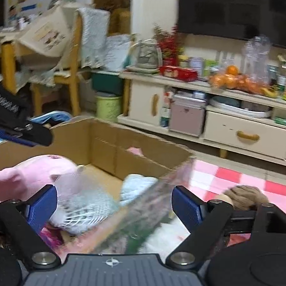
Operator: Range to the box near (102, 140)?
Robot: 39.8 cm.
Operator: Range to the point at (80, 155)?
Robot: 41.0 cm.
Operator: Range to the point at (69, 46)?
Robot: 140.8 cm.
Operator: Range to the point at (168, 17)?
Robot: 147.8 cm.
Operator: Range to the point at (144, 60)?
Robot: 150.7 cm.
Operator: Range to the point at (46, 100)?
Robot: 187.8 cm.
